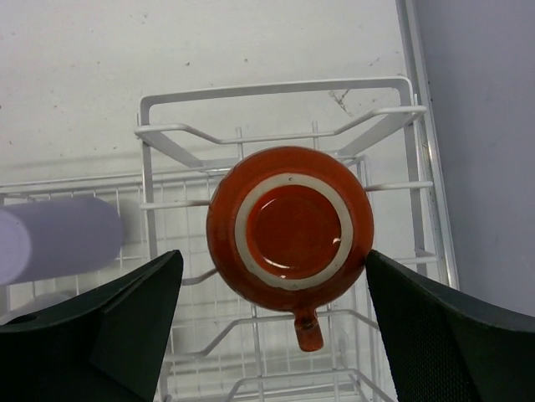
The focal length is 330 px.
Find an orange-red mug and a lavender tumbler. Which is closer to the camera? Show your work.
Orange-red mug: pixel (290, 219), depth ~ 14.4 cm
Lavender tumbler: pixel (65, 236), depth ~ 28.5 cm
Compare the depths: 14.4 < 28.5
Closer: orange-red mug
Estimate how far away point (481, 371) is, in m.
0.065
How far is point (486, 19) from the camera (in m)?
0.354
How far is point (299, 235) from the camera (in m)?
0.144
